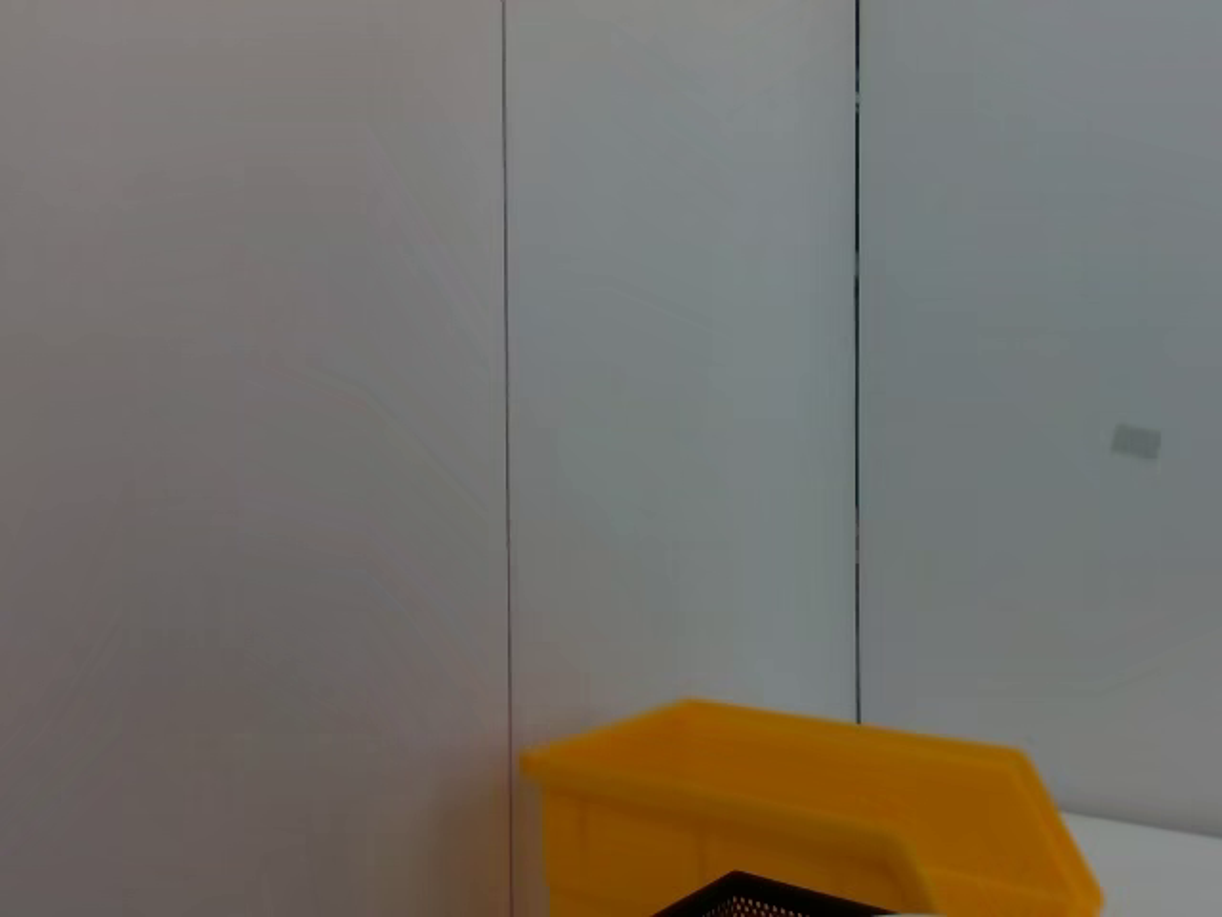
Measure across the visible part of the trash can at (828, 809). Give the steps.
Real size ≈ 22.7 cm
Opposite edges: (543, 809), (1056, 809)
Size in the image = 1056 - 543 = 513 px
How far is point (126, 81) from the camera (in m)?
0.42
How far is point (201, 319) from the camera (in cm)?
44.3
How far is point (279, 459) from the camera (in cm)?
47.2
